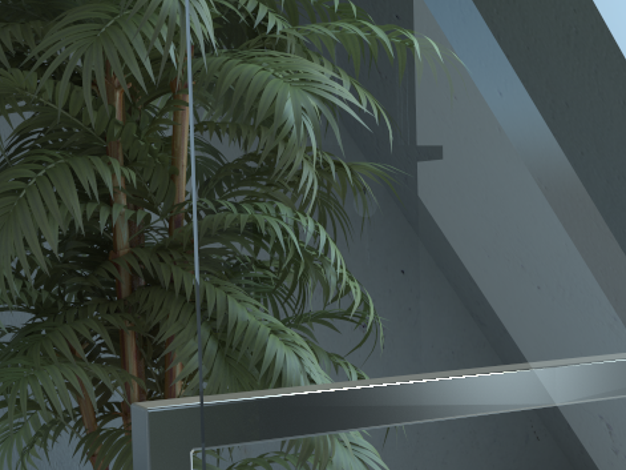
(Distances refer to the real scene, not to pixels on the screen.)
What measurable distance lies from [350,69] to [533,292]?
182 mm

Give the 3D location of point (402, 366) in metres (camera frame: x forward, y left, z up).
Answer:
(0.68, -0.05, -0.08)

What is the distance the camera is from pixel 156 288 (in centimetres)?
173

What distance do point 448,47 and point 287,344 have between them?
0.20 m

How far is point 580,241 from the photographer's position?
0.74 meters

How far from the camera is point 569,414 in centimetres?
74

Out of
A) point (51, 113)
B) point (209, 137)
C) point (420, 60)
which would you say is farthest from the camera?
point (51, 113)

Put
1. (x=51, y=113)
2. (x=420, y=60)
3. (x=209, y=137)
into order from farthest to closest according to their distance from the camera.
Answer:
(x=51, y=113), (x=420, y=60), (x=209, y=137)

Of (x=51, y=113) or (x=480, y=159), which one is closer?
(x=480, y=159)

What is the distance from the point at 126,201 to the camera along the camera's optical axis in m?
1.82

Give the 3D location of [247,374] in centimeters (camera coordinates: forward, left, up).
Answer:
(64, 4, -8)

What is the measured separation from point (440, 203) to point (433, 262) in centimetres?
4

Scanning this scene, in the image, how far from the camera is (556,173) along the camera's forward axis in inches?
28.9

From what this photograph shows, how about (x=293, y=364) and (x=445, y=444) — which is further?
(x=445, y=444)

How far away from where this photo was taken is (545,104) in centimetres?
73

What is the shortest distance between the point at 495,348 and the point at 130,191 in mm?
1174

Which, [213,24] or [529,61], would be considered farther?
[529,61]

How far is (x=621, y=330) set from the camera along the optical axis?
0.76 meters

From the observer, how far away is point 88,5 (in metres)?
1.48

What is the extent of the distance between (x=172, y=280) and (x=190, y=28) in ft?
3.94

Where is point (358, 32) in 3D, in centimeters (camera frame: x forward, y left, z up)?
(67, -3, 11)

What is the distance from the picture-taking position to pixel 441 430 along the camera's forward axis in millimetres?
694

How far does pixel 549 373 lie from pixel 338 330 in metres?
0.15
